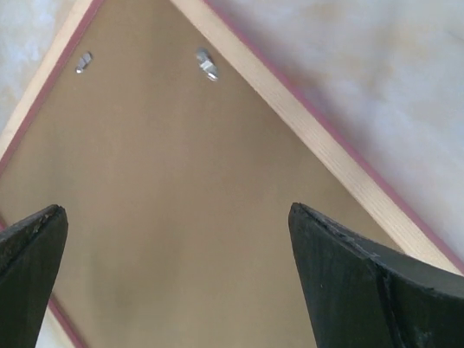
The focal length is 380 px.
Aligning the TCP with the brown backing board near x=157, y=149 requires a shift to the left.
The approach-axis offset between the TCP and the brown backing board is 4.7 in.
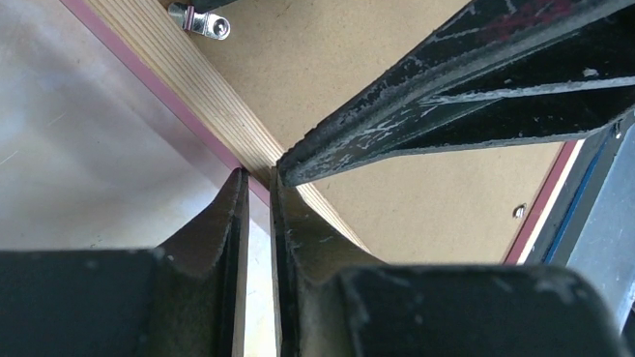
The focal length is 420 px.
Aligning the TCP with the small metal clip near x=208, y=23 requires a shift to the left.
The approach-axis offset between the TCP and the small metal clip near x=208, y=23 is 1.2 in.
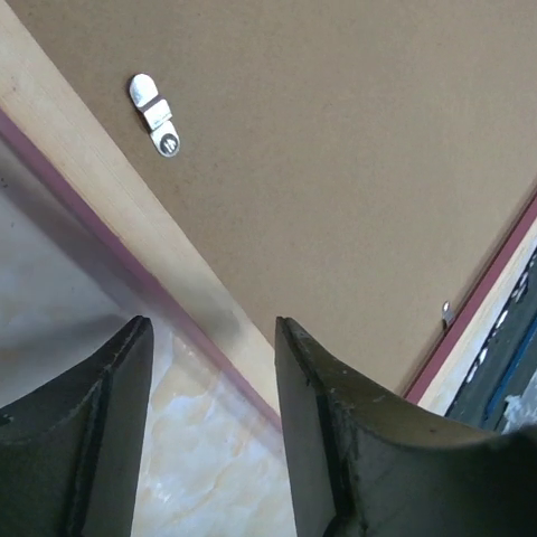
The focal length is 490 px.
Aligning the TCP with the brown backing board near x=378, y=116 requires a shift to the right.
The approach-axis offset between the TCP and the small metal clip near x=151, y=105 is 1.6 in.
